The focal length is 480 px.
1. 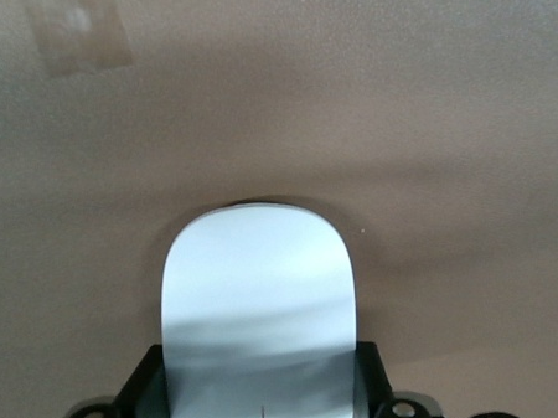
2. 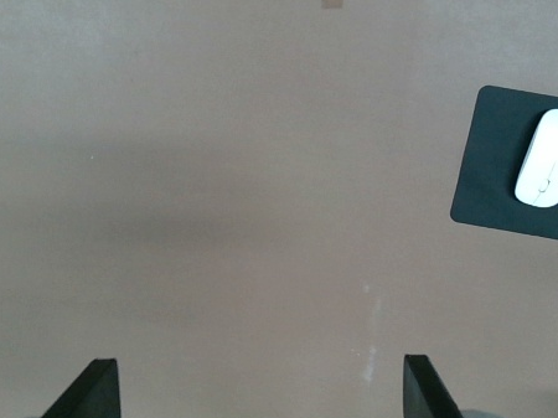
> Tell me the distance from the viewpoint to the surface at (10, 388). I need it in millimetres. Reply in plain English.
The depth at the surface at (10, 388) is 699 mm.
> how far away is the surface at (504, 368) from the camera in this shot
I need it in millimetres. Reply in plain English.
The depth at the surface at (504, 368) is 612 mm.
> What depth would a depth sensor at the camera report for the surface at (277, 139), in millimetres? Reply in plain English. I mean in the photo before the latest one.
The z-distance from the camera to the surface at (277, 139) is 143 mm.
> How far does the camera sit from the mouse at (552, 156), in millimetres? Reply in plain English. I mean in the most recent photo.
The camera is separated from the mouse at (552, 156) by 514 mm.
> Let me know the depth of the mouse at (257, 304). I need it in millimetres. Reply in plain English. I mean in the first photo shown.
The z-distance from the camera to the mouse at (257, 304) is 145 mm.
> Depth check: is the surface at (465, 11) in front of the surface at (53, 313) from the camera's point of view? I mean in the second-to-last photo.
yes
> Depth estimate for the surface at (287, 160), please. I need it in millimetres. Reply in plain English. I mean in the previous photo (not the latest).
By my estimate, the surface at (287, 160) is 146 mm from the camera.
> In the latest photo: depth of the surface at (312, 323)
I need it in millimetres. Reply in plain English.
The distance between the lens and the surface at (312, 323) is 623 mm.
